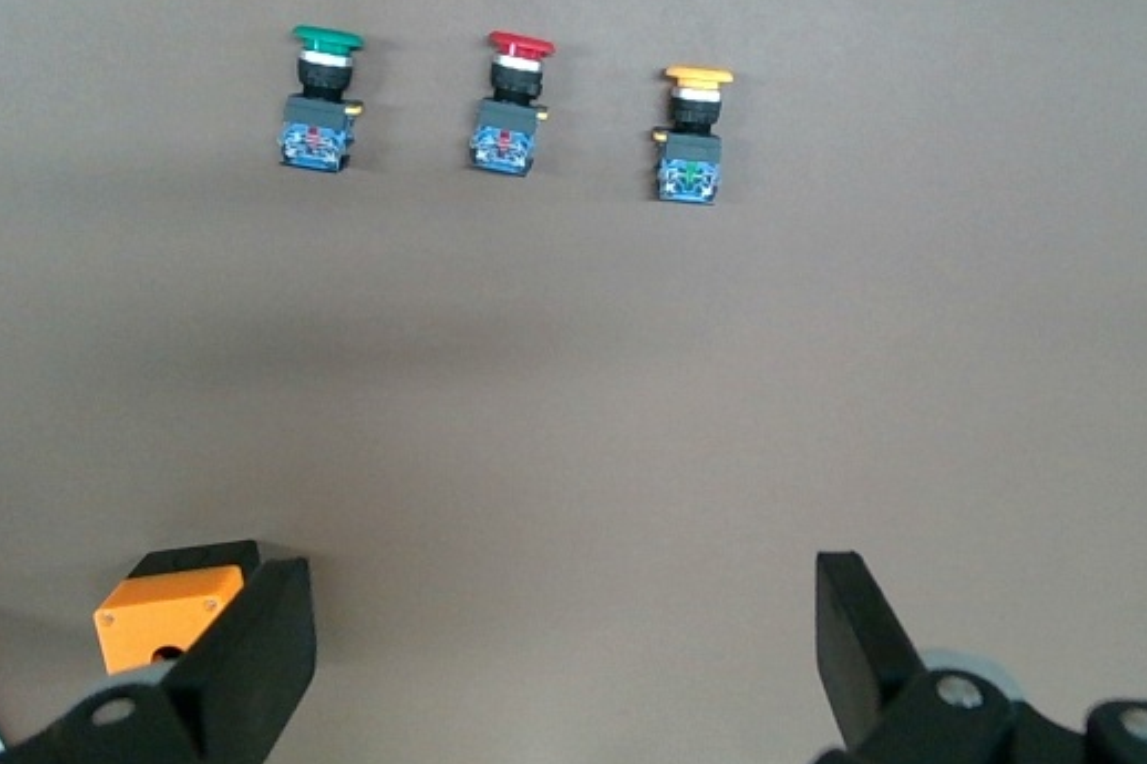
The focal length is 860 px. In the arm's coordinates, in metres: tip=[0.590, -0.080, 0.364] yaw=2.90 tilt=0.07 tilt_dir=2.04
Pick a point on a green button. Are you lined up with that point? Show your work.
Green button: pixel (319, 98)
Where the gripper would land: (568, 254)
Offset right in the image ≈ -0.136 m
Offset up in the image ≈ 0.095 m
Image right, in the arm's axes = (cos(yaw), sin(yaw)) = (cos(2.90), sin(2.90)) = (-0.971, 0.239)
Image up, in the arm's axes = (-sin(yaw), cos(yaw)) = (-0.239, -0.971)
Move = offset right × image right + offset up × image up = -0.136 × (-0.971, 0.239) + 0.095 × (-0.239, -0.971) = (0.109, -0.125) m
Target = tip + move = (0.590, -0.080) + (0.109, -0.125) = (0.699, -0.205) m
Distance to move = √(0.109² + (-0.125)²) = 0.166 m
Lined up (within 0.02 m)? 0.166 ≥ 0.02, so no
